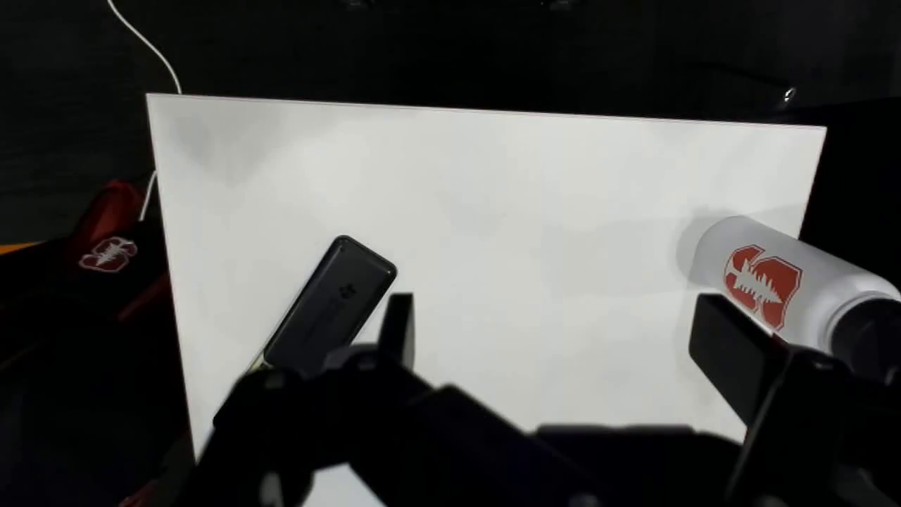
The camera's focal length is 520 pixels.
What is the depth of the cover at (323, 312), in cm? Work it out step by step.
Actual size: about 8.4 cm
Edge pixels: (298, 296), (356, 334)
Apparent size = sqrt((356 - 298)^2 + (334 - 296)^2) = 69 px
Depth = focal length * actual size / apparent size = 520 * 8.4 / 69 = 63.3 cm
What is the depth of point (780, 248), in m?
0.525
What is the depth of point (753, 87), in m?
1.363
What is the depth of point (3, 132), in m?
1.285
